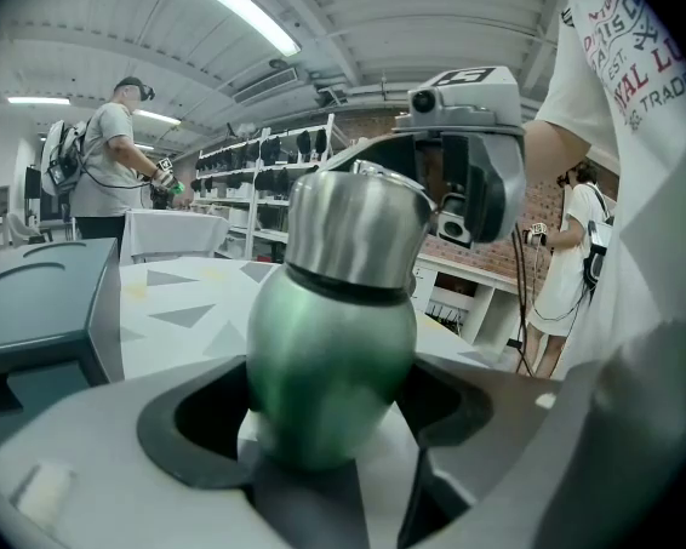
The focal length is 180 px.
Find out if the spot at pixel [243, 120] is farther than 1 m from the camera Yes.
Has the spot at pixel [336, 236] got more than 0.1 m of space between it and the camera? No.
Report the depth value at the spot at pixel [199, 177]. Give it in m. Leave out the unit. 2.57
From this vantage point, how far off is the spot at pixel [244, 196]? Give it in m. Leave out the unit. 2.12
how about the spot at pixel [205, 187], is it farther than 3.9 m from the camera No.
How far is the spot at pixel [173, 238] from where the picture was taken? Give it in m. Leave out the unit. 0.79
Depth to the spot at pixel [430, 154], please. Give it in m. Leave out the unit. 0.12
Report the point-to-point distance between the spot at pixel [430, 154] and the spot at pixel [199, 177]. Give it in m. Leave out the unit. 4.09
